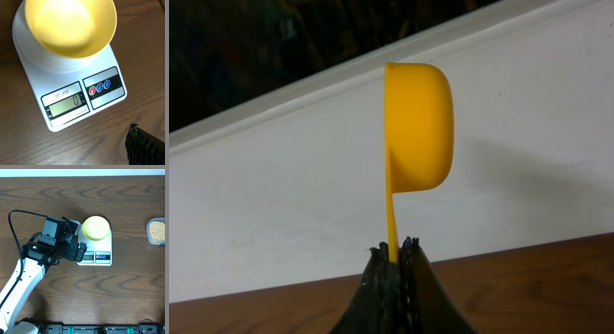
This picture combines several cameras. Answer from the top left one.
Prompt: how far away is the spot at (129, 146) from the camera in this shot
(Unit: cm)
Response: 10.5

Prompt: Please verify whether the lens is less than 50 centimetres from the white rectangular digital kitchen scale near (34, 78).
Response: yes

Prompt: Work out how far the spot at (107, 67) is from the camera's viewpoint. (Unit: cm)
Response: 26.3

Prompt: Which object, the spot at (87, 155) or the spot at (160, 108), has more distance to the camera?
Response: spot at (160, 108)

Prompt: Estimate how far the spot at (82, 71) lies from the white rectangular digital kitchen scale near (34, 78) in the physical scene. (Unit: cm)
Response: 7.9

Prompt: Is the spot at (2, 116) out past 30 centimetres from the camera?
Response: no

